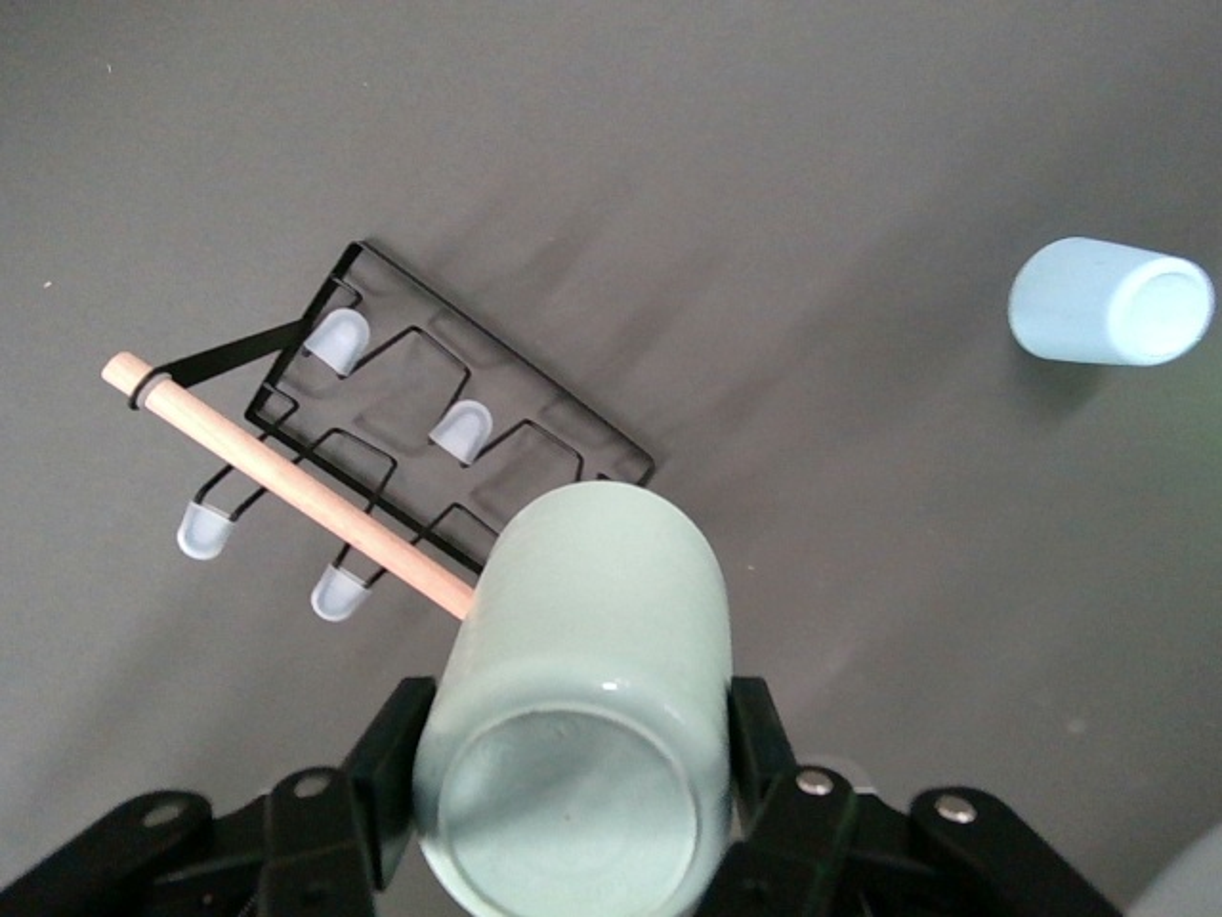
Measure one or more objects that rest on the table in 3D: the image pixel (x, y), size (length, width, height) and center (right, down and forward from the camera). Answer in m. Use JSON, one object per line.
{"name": "light blue cup", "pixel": [1083, 300], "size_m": [0.065, 0.063, 0.086], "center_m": [0.279, -0.093, 0.421]}

